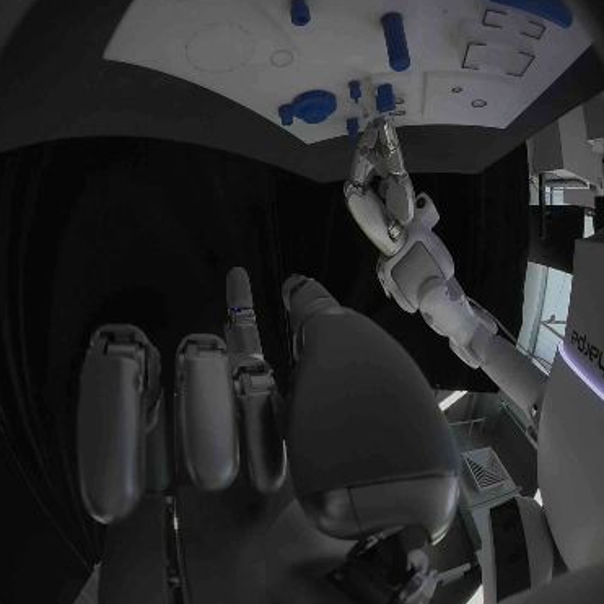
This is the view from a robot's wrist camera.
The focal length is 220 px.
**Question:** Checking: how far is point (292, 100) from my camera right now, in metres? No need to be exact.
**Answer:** I'd say 0.25 m.

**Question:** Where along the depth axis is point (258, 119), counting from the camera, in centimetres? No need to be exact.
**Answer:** About 31 cm.

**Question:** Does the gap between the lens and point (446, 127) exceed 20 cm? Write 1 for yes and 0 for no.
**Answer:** 1

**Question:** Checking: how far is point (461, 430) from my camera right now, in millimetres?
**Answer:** I'd say 2048 mm.

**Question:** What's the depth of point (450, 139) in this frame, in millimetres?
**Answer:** About 360 mm from the camera.

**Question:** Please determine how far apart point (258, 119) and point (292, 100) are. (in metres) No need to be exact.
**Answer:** About 0.08 m apart.

